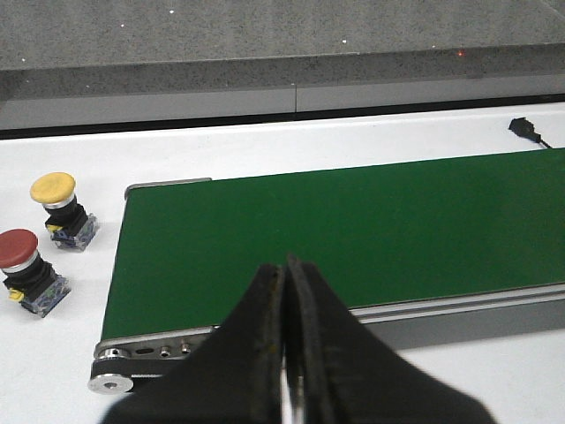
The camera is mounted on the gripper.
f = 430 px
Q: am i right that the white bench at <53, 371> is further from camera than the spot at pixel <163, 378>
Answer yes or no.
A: yes
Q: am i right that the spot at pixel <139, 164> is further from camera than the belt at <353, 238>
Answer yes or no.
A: yes
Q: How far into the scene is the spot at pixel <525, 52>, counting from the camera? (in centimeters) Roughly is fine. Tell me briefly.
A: The spot at pixel <525, 52> appears at a camera distance of 56 centimeters.
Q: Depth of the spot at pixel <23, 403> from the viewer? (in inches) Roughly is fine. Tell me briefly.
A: The camera sees the spot at pixel <23, 403> at a depth of 13 inches.
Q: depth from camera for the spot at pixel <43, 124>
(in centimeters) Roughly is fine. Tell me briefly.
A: Seen from the camera, the spot at pixel <43, 124> lies at a depth of 57 centimeters.
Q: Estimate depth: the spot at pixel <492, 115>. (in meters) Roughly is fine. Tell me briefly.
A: In camera coordinates, the spot at pixel <492, 115> has a depth of 0.60 meters.
